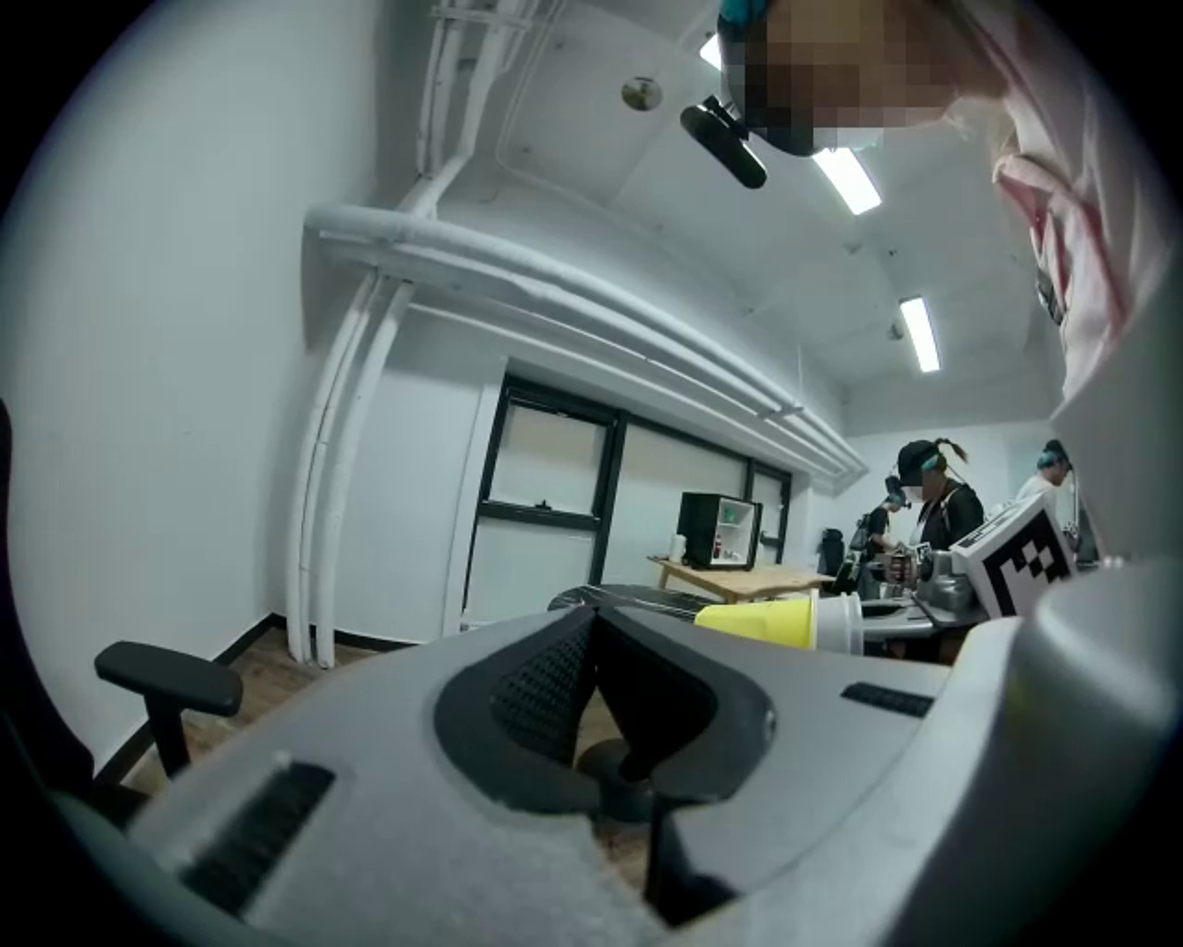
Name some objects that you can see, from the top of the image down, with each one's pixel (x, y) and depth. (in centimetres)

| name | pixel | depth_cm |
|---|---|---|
| black cabinet | [721, 531] | 165.8 |
| black backpack | [830, 548] | 294.5 |
| wooden table | [760, 581] | 143.2 |

